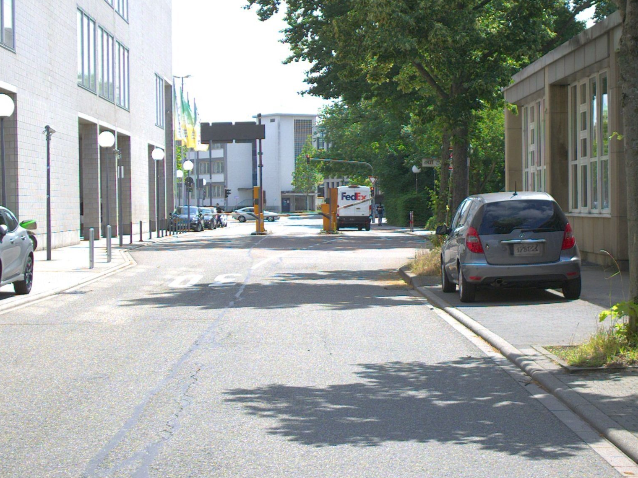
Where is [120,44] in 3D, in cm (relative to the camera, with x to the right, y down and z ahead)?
(-861, -840, 6226)

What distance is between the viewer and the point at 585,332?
51.9ft

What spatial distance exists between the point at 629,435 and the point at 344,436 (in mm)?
1837

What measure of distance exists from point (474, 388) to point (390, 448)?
2.81 metres

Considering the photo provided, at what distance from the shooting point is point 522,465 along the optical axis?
8.44 meters

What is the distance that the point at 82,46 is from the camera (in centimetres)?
5193

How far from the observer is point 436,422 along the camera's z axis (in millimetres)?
9945

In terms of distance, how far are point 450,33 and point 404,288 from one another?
15.0 ft

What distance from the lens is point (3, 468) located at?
27.5 ft

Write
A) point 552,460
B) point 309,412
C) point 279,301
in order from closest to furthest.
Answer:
point 552,460 → point 309,412 → point 279,301

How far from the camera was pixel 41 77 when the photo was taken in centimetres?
4433

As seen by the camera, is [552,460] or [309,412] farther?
[309,412]

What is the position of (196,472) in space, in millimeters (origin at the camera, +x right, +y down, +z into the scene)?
(-685, 1306, 8075)

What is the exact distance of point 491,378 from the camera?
40.3ft

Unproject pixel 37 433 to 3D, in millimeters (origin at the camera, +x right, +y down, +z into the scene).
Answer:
(-1868, 1285, 9533)

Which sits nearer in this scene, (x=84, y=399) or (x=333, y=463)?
(x=333, y=463)

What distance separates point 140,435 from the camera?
932 centimetres

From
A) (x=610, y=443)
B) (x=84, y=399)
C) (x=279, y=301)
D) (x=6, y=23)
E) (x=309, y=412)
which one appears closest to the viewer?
(x=610, y=443)

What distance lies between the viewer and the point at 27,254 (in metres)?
23.4

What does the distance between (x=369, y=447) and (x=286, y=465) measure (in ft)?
2.72

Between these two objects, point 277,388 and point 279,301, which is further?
point 279,301

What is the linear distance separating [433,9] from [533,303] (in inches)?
261

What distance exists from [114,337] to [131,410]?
19.0ft
